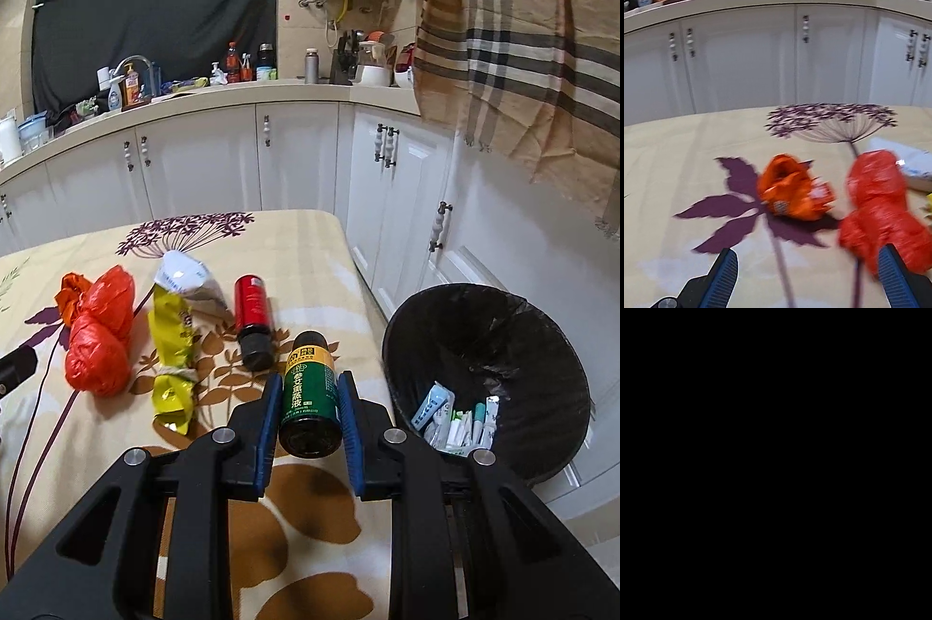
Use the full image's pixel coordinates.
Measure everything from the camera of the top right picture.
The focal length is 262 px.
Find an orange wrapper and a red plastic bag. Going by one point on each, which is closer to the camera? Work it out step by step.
Orange wrapper: pixel (793, 190), depth: about 18.7 cm
Red plastic bag: pixel (882, 211), depth: about 15.4 cm
Depths: 15.4 < 18.7
Answer: red plastic bag
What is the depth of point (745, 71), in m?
0.958
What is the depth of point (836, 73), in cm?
106.7
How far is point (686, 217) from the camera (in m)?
0.201
